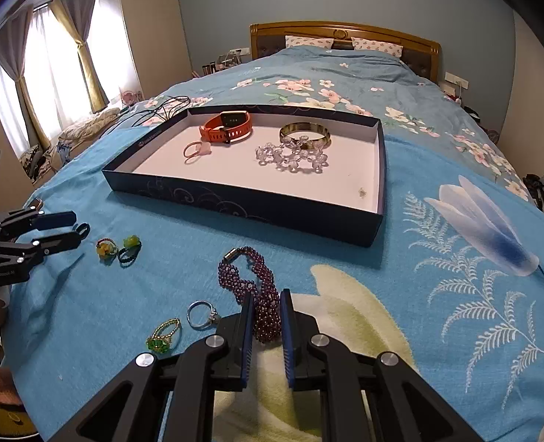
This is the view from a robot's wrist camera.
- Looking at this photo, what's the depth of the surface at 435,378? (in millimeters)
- around 78 mm
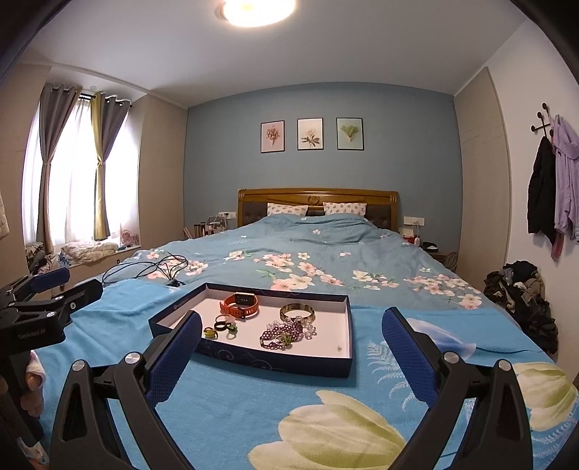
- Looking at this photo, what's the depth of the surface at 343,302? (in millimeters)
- around 396 mm
